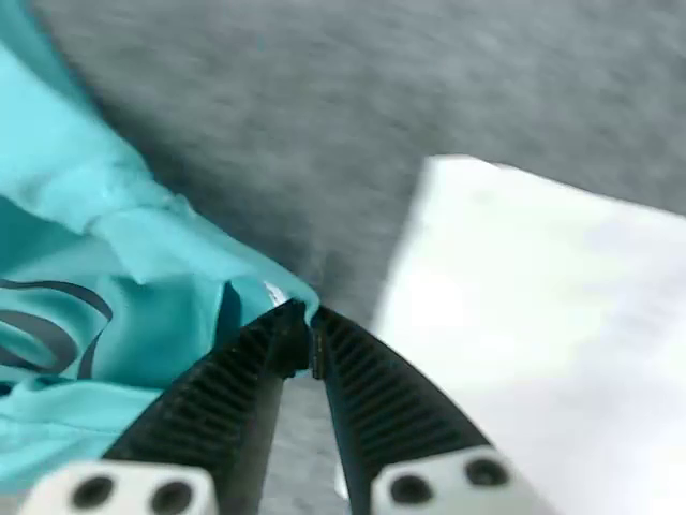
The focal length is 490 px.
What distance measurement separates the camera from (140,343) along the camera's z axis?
16.8cm

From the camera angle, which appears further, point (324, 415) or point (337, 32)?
point (324, 415)

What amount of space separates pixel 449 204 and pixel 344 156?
0.04m

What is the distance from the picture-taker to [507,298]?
173 millimetres

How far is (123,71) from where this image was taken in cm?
16.8

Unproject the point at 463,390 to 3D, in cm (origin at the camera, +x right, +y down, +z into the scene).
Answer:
(4.8, 5.3, 18.6)

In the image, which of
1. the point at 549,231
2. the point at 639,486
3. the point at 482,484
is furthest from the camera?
the point at 639,486

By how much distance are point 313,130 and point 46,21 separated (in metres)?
0.10

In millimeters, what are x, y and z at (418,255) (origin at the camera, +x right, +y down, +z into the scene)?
(29, 2, 172)

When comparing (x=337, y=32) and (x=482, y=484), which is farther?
(x=337, y=32)

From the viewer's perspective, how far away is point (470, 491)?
7.4 centimetres

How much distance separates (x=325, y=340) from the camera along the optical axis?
0.399ft

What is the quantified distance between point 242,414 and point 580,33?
6.46 inches

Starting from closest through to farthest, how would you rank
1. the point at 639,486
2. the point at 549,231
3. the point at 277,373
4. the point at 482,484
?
the point at 482,484, the point at 277,373, the point at 549,231, the point at 639,486

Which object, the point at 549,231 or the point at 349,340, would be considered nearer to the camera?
the point at 349,340

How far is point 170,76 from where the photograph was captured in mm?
169

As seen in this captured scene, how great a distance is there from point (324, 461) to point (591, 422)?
108mm

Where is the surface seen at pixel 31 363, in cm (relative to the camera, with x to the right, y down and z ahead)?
(-10.7, 3.9, 17.2)

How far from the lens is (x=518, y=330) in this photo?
0.580 feet

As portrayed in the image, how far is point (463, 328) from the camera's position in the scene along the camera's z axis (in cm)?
17.7

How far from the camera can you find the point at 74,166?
15.3 centimetres

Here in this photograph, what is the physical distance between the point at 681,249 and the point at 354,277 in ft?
0.37

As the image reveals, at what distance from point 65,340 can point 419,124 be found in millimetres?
146
